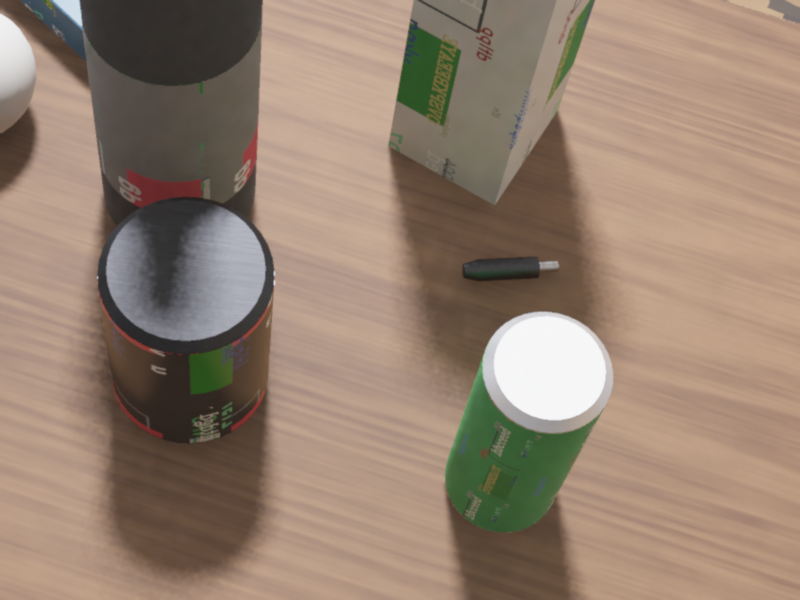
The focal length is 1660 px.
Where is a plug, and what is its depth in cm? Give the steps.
Pixel: (507, 268)
Edge pixels: (462, 271), (559, 266)
Apparent span = √((559 - 462)² + (271 - 266)²) = 97 px
Actual span ≈ 4.9 cm
Distance = focal length · actual span / apparent span = 1660 · 4.9 / 97 = 83.9 cm
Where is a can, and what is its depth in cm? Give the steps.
Pixel: (526, 420)
Edge pixels: (470, 395), (580, 450)
Apparent span = √((580 - 470)² + (450 - 395)²) = 123 px
Actual span ≈ 5.1 cm
Distance = focal length · actual span / apparent span = 1660 · 5.1 / 123 = 68.8 cm
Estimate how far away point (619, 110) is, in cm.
88.1
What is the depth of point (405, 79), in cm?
79.8
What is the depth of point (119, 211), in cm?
80.2
